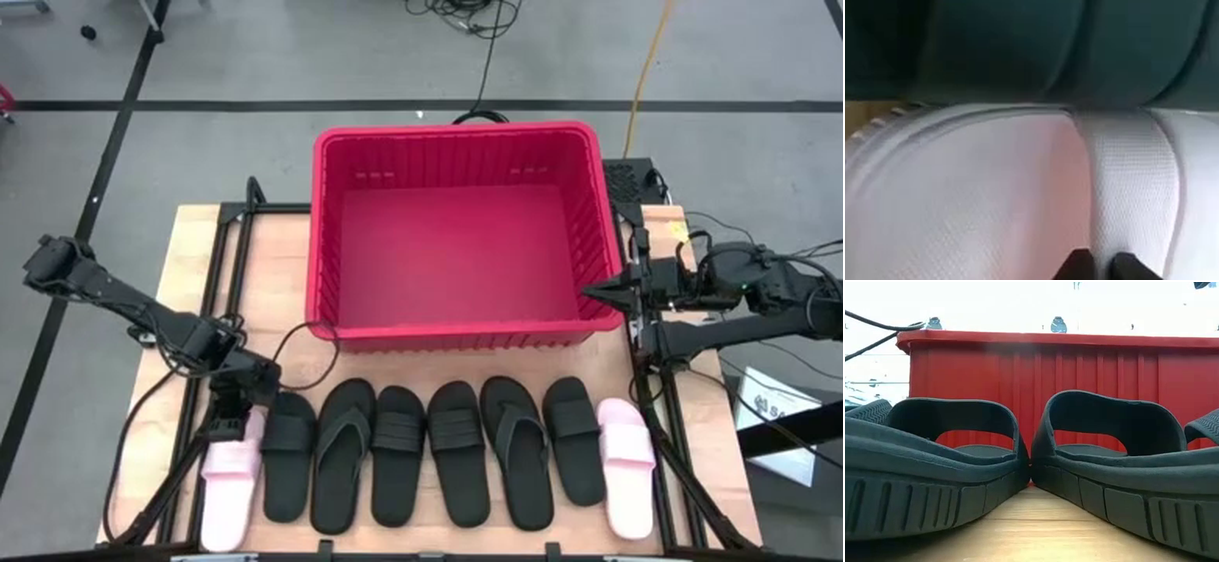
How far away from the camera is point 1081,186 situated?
0.369 feet

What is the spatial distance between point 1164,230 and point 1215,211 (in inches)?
0.74

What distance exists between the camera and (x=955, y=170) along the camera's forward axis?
0.10 meters

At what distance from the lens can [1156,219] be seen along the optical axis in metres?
0.11

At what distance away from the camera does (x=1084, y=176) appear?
4.42 inches

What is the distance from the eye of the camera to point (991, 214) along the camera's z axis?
0.343 ft

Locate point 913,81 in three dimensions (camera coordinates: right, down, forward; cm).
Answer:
(-1.9, -0.9, 8.0)

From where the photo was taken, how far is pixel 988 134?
10.3 centimetres

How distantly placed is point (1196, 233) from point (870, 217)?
0.08 meters

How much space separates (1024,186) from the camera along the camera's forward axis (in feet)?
0.35

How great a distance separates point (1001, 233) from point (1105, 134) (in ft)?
0.11

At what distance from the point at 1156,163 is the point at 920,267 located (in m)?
0.06

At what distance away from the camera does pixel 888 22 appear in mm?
76

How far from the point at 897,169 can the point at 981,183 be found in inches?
0.71

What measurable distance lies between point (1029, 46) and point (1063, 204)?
0.04 metres

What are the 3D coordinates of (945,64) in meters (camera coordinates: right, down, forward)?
(-0.014, -0.012, 0.078)

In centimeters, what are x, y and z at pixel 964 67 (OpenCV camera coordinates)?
(-1.1, -1.2, 7.9)

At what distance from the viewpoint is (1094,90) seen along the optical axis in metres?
0.09
